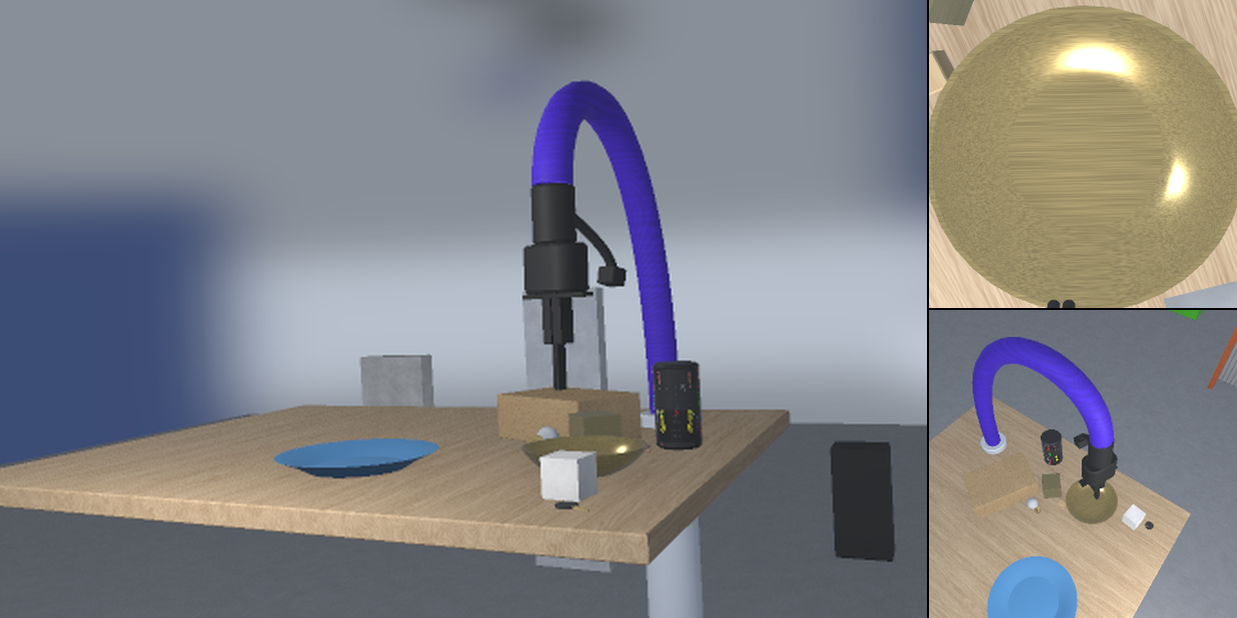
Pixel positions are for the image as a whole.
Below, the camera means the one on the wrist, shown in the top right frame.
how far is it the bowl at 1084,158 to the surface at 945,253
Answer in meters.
About 0.107 meters

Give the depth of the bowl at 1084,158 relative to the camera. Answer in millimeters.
About 242 millimeters

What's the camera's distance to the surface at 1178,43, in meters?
About 0.195 meters

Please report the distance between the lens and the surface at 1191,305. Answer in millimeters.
About 257 millimeters

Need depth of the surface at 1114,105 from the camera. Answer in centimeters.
About 23.3 centimeters

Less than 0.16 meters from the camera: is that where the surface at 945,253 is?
No

